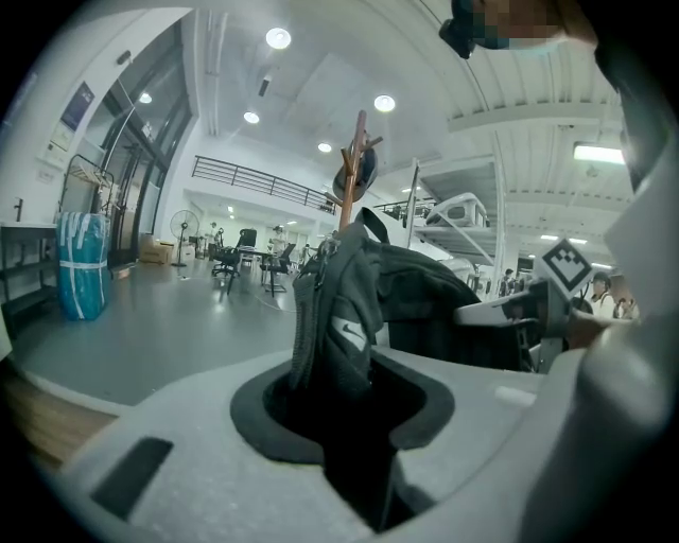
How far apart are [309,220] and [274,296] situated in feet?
14.56

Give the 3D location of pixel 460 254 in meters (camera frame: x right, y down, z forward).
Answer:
(1.372, -0.171, 1.559)

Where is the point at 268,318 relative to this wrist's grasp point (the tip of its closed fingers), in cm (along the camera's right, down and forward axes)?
(-90.0, 57.2, 175.6)

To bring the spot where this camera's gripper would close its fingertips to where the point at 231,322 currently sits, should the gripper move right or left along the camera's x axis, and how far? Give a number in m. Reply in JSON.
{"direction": "left", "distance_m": 1.242}

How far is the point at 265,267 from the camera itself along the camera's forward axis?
2832 millimetres

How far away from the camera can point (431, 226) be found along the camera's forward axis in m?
0.99

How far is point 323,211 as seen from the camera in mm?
6562

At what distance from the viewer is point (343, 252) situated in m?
0.10

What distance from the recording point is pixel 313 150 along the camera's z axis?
210.36 inches

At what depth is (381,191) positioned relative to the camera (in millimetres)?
7074

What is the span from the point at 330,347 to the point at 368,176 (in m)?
0.56

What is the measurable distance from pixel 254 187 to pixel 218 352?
5.71 metres

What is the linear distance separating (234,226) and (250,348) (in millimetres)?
5159

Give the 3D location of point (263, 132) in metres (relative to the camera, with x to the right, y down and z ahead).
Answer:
(-2.606, -4.696, 4.156)

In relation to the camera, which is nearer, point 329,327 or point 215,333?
point 329,327

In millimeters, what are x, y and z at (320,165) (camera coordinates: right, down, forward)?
(-820, -4459, 6179)

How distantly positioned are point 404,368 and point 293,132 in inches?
259.53

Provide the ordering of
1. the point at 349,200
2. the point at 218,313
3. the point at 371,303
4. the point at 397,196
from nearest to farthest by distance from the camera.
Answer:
the point at 371,303
the point at 349,200
the point at 218,313
the point at 397,196

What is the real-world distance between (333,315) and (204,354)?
5.298ft

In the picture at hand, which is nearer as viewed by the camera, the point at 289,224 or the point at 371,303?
the point at 371,303

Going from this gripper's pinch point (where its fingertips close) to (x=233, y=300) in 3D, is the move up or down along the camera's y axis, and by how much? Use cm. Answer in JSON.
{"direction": "down", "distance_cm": 43.3}

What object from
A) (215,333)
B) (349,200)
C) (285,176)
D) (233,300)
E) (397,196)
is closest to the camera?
(349,200)

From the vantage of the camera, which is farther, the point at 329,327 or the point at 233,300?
the point at 233,300

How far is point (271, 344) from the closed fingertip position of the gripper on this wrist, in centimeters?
157.1

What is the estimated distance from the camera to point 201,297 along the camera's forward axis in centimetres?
197.5

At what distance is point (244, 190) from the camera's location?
4.77 metres

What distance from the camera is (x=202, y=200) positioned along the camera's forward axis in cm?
404.4
